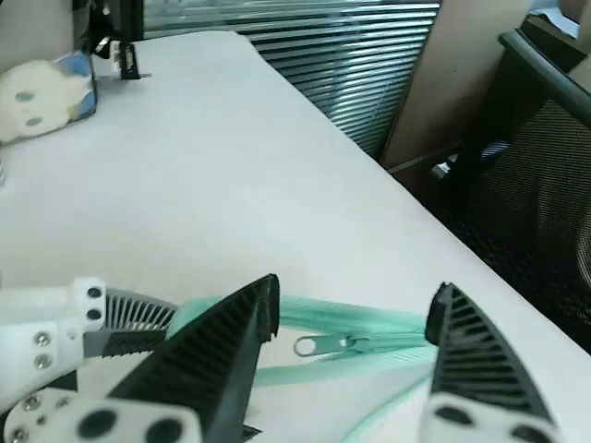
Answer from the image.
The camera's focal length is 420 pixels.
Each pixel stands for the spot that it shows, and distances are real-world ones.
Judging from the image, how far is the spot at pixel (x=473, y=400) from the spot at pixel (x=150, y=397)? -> 6.4 cm
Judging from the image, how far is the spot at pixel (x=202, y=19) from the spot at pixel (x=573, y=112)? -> 61.5 cm
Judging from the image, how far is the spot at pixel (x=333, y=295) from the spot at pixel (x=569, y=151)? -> 37.6 cm
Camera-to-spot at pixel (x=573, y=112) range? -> 46.7 cm
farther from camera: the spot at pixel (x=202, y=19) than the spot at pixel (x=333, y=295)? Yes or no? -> yes
